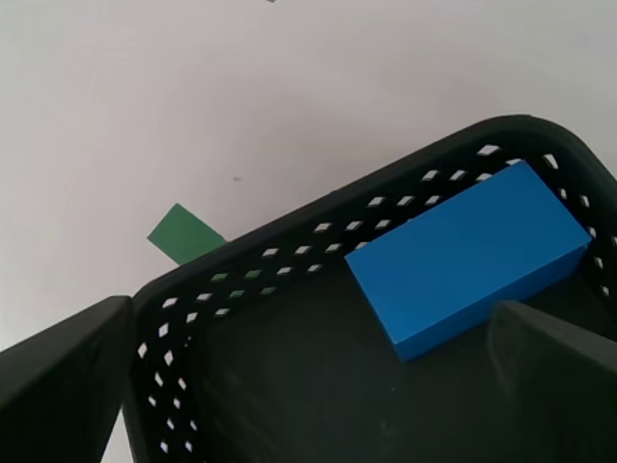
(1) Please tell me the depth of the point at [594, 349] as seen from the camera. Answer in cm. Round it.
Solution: Its depth is about 8 centimetres.
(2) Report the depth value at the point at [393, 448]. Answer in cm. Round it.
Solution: 23 centimetres or so.
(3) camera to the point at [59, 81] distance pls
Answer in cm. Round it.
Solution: Roughly 35 centimetres.
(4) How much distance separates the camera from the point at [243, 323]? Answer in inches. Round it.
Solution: Maybe 10 inches.
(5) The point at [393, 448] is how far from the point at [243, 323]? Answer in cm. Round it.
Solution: I'd say 9 centimetres.
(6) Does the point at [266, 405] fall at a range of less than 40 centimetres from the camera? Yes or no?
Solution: Yes
